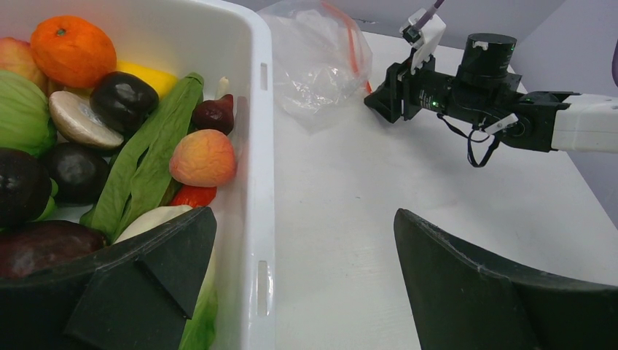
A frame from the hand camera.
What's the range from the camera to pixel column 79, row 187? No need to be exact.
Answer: Roughly 30 cm from the viewpoint.
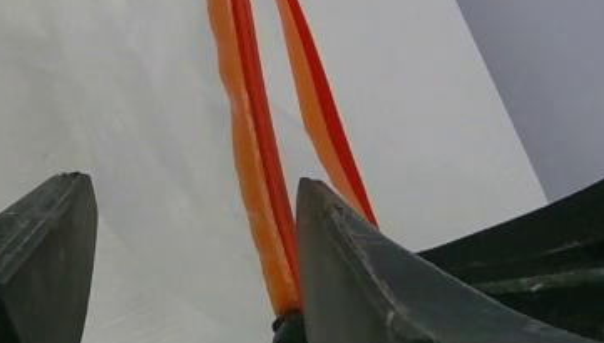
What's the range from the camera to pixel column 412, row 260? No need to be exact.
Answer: Roughly 10 cm from the viewpoint.
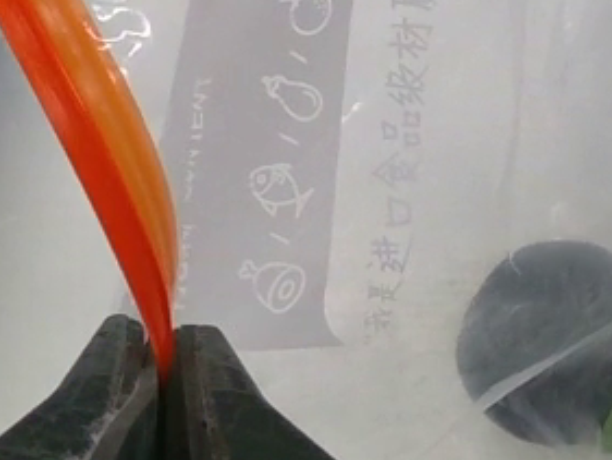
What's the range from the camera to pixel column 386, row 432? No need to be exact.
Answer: Roughly 37 cm from the viewpoint.
